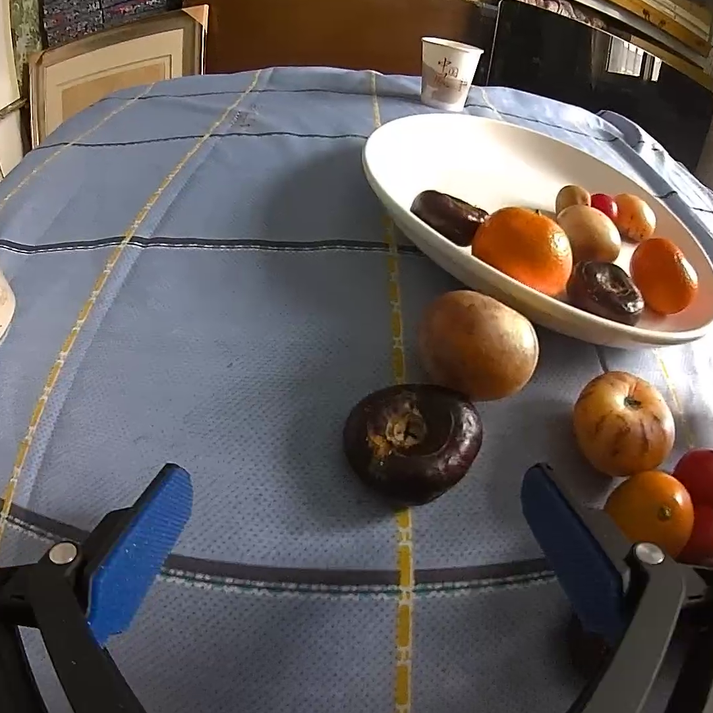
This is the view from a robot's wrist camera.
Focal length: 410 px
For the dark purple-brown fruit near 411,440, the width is 43 millimeters.
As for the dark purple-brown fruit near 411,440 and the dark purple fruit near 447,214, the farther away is the dark purple fruit.
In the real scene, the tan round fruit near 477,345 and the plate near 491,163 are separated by 234 millimeters, point to point.
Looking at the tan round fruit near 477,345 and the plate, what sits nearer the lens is the tan round fruit.
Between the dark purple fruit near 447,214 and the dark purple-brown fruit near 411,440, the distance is 110 millimeters.
